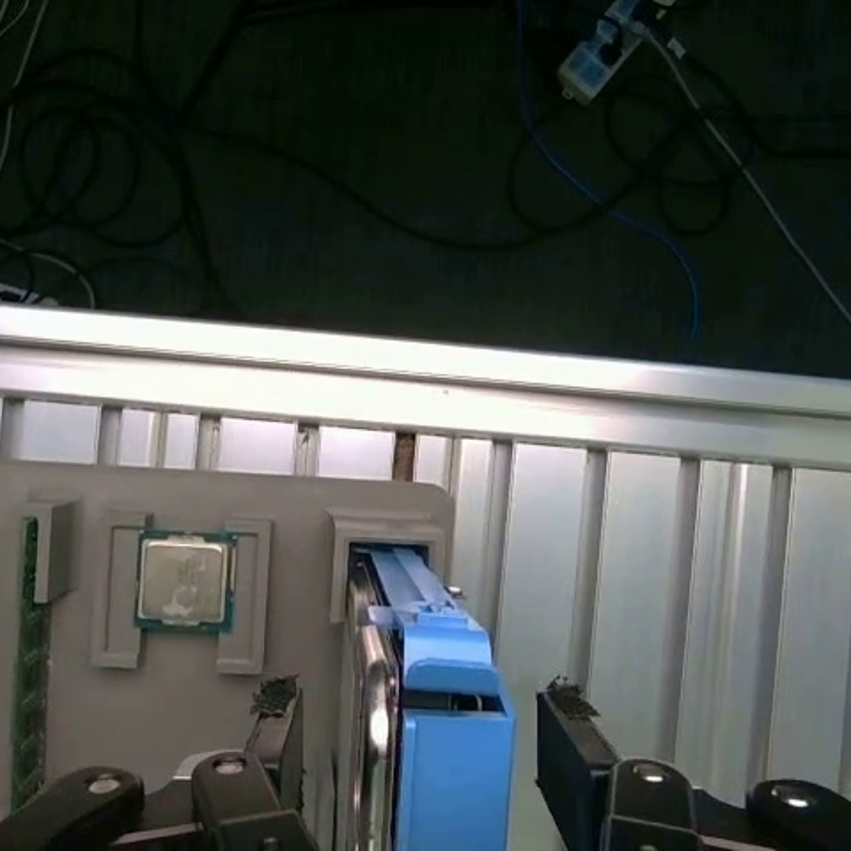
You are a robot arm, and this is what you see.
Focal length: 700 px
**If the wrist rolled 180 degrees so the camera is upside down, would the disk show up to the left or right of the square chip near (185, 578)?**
left

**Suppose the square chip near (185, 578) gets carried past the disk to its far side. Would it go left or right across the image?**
right

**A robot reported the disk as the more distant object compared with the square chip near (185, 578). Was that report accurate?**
no

